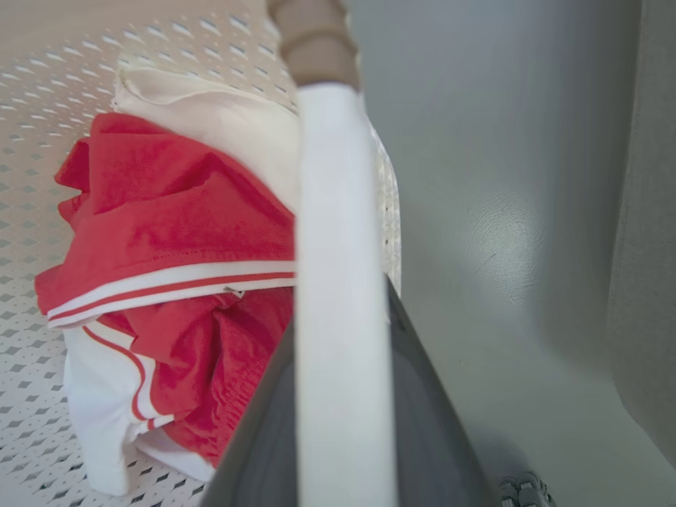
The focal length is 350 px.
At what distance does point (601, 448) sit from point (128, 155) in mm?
480

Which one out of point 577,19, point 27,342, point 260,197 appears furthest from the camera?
point 577,19

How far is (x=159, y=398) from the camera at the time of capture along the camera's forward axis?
0.543ft

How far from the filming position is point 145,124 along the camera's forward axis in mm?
175

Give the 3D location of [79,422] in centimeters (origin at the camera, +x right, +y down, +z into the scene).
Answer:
(-14.0, 9.1, 18.1)

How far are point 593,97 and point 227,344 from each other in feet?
1.304

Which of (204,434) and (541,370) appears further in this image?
(541,370)

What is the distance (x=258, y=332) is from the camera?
6.57 inches

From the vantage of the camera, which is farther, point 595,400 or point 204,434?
point 595,400

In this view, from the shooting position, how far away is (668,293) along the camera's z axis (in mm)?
174

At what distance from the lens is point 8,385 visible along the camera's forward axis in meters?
0.207

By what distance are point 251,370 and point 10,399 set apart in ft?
0.570

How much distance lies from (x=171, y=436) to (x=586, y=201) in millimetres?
398

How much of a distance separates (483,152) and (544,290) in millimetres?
158

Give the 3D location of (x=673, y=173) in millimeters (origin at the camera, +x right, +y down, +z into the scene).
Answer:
(182, -43, 180)

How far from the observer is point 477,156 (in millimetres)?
367

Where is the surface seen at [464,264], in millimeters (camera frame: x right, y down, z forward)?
(139, 12, 378)

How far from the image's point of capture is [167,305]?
0.155 metres

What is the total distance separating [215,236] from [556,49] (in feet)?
1.265

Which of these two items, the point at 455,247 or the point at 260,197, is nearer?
the point at 260,197

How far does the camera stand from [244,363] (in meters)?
0.160

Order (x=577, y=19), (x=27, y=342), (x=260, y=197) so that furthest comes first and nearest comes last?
(x=577, y=19) > (x=27, y=342) > (x=260, y=197)

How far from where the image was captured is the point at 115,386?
176 mm
